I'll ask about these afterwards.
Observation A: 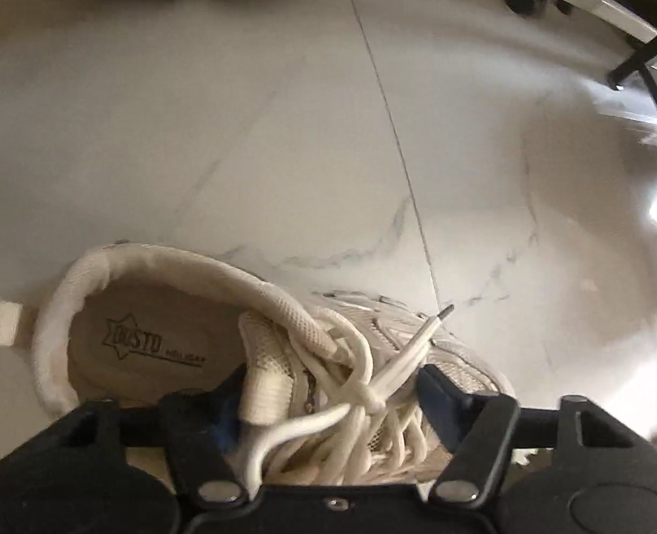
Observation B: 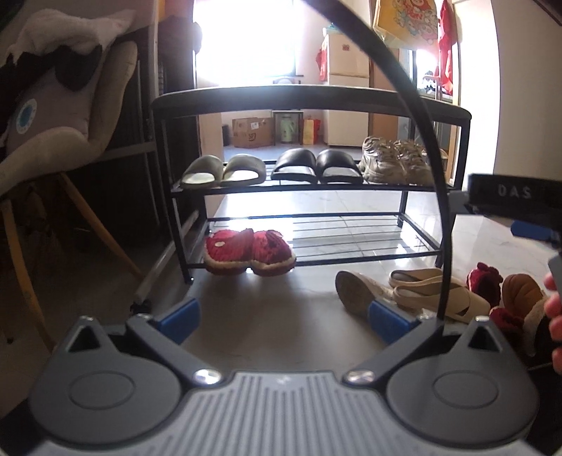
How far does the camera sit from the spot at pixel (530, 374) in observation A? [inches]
10.4 in
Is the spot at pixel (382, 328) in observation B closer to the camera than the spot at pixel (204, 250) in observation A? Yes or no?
yes
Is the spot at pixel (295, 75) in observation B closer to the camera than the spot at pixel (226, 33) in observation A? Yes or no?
no
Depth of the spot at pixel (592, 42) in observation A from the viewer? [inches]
18.3 in
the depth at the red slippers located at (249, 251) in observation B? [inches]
24.4 in
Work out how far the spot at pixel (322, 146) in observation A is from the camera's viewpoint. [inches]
11.9 in
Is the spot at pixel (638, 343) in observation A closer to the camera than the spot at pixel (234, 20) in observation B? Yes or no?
yes
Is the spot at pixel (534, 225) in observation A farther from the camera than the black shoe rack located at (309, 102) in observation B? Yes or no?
no
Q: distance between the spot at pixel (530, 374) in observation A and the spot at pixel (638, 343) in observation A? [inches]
5.6 in
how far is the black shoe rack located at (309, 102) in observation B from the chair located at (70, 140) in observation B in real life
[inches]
18.1 in
